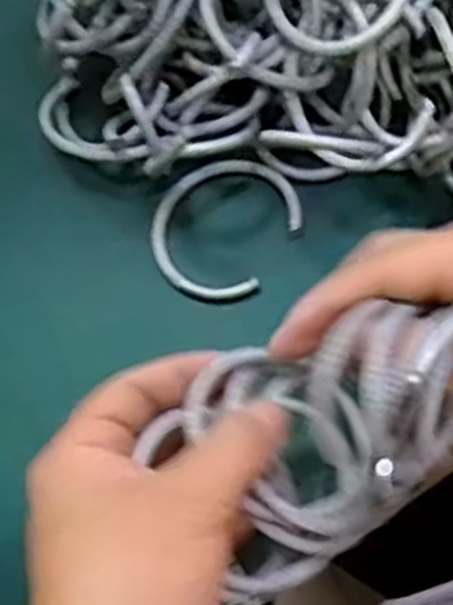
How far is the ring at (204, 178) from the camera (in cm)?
35.4
